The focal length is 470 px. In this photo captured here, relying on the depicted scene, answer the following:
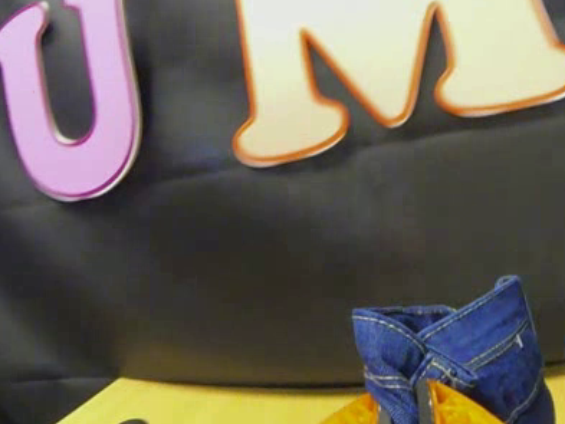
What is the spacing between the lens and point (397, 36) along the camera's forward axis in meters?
0.39

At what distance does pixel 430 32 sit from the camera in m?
0.38

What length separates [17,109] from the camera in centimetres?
56.5

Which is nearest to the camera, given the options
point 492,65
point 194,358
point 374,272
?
point 492,65

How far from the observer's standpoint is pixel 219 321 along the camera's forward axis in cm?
55.7

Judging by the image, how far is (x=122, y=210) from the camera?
55.1 centimetres

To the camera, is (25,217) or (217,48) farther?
(25,217)

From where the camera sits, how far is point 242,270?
20.47 inches

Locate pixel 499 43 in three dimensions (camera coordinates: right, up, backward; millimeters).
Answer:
(192, 176, -360)

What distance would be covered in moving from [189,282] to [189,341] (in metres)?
0.10

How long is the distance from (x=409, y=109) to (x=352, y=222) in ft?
0.45

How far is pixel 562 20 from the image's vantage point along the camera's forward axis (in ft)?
1.09

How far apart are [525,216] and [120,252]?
484 mm

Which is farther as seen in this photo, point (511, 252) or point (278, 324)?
point (278, 324)

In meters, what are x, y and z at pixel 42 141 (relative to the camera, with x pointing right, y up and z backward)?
(-0.338, 0.098, -0.565)

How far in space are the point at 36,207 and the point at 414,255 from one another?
0.53 meters

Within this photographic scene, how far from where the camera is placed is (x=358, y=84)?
1.354 ft

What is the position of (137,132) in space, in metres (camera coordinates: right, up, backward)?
(-0.171, 0.098, -0.506)

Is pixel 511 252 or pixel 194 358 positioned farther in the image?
pixel 194 358

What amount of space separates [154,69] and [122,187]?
0.528 ft

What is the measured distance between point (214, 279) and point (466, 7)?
1.405 feet

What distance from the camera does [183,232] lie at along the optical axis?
1.736 ft

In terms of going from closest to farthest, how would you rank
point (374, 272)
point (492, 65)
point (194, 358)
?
point (492, 65) → point (374, 272) → point (194, 358)
